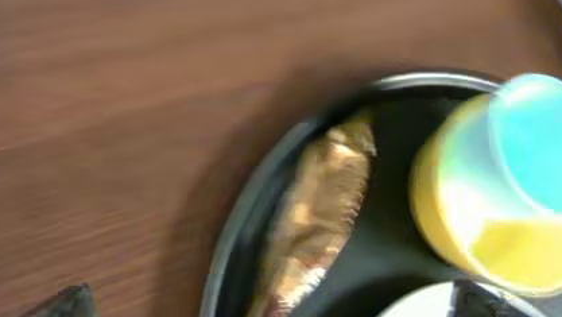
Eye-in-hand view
- the point at (x=61, y=118) observed depth: 253 millimetres.
- camera-to-point at (x=132, y=19) distance: 281 millimetres.
- farther from viewpoint the point at (x=382, y=146) vs the point at (x=469, y=145): The point at (x=382, y=146).
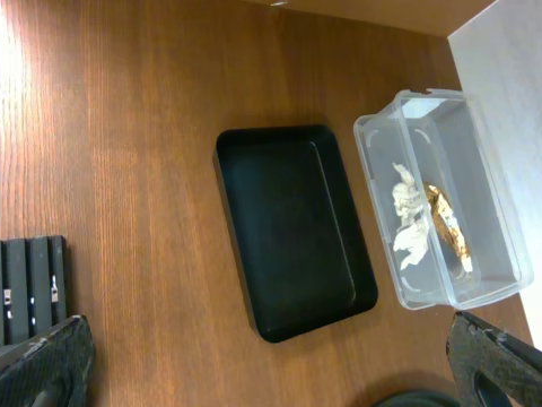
- the point at (x=413, y=349) observed depth: 551 millimetres.
- camera-to-point at (x=461, y=130) distance: 630 millimetres.
- farther from viewpoint the point at (x=394, y=365) vs the point at (x=16, y=304): The point at (x=394, y=365).
